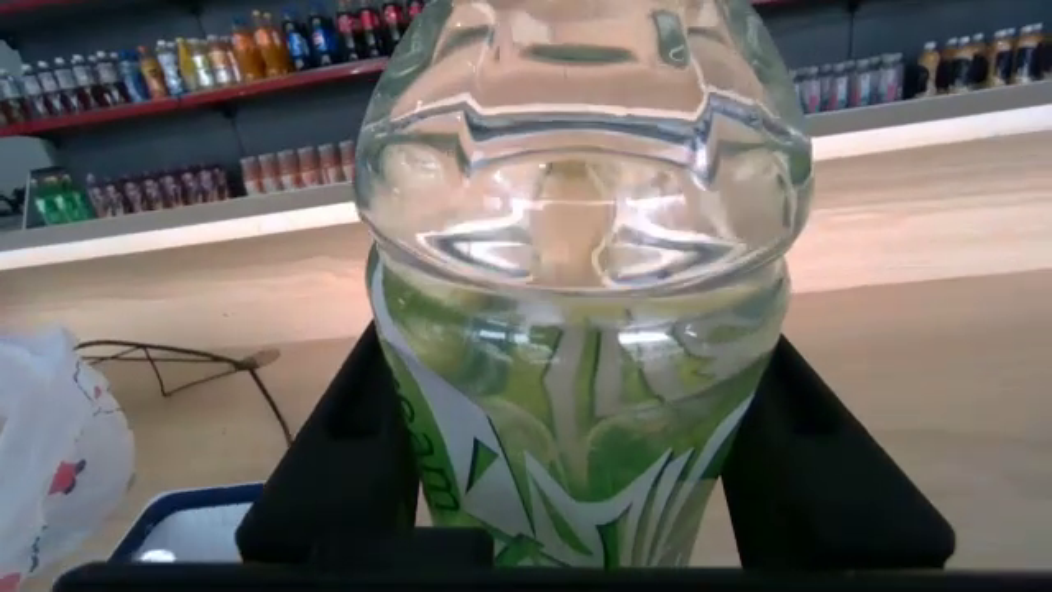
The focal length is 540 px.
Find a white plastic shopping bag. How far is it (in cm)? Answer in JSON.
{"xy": [68, 446], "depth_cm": 38.2}
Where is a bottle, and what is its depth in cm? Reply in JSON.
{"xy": [247, 51], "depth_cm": 171.6}
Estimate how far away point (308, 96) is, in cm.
186.6
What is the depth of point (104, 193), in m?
1.840
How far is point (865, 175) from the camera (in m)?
0.463
